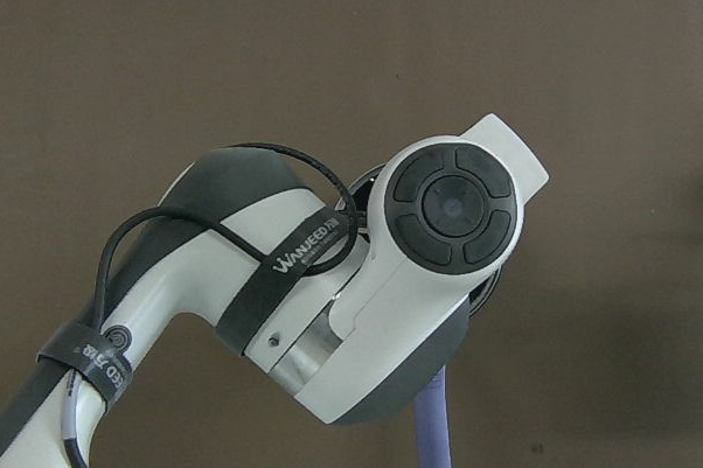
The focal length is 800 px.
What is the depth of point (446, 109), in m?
0.899
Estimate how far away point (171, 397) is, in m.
0.852
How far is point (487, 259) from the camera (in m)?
0.408
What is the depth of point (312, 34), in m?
0.913
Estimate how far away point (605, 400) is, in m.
0.858
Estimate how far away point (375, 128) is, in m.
0.892
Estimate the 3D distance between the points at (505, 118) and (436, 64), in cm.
9.9
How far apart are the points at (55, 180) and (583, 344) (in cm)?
60.5
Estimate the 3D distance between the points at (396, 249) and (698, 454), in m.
0.596
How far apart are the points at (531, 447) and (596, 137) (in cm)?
34.8
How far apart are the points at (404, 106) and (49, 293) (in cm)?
43.5
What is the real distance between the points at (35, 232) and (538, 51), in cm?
59.2
